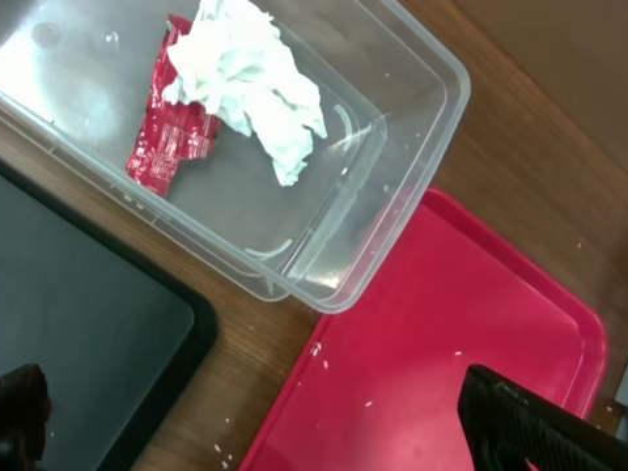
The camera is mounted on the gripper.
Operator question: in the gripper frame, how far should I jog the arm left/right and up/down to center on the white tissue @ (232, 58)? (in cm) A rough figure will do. Left: 2 cm, then up: 5 cm.
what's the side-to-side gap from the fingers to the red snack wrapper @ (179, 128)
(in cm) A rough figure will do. Left: 5 cm.
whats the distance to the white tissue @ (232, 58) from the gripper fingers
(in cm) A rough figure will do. About 25 cm.
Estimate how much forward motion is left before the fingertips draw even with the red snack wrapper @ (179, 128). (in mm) About 230 mm.
